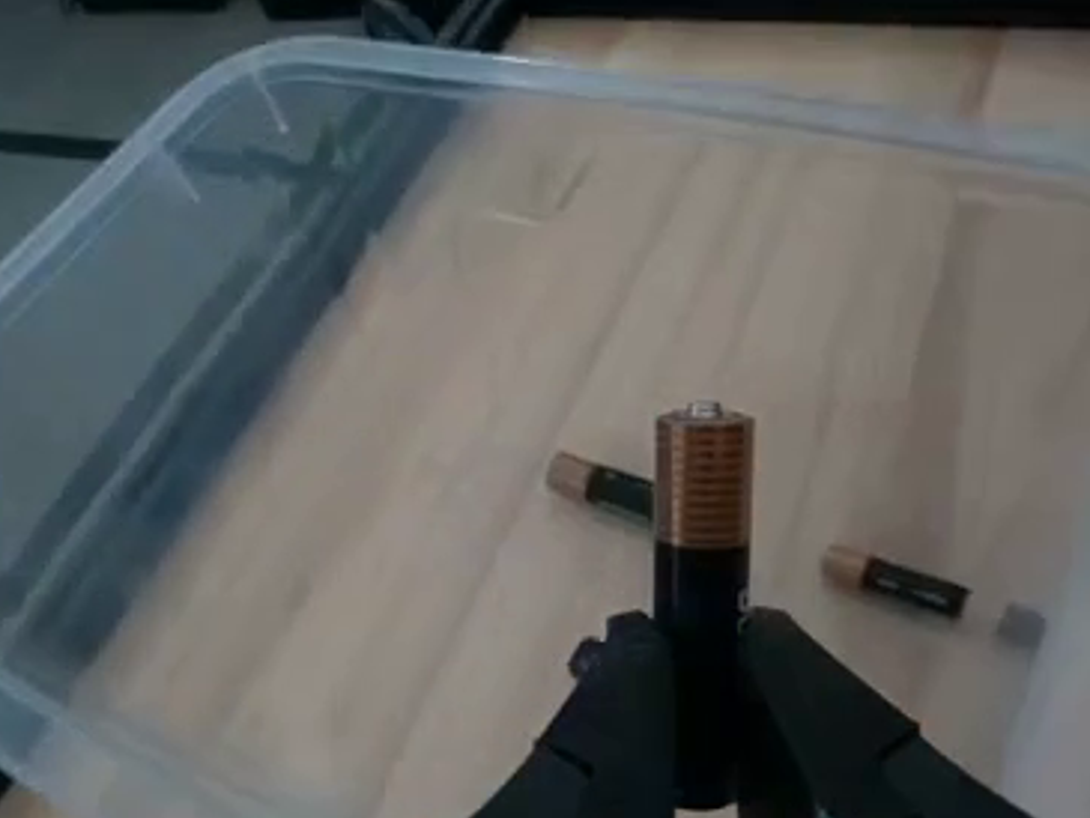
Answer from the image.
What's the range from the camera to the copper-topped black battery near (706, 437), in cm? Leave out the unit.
10.0
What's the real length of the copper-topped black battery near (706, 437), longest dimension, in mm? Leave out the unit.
41
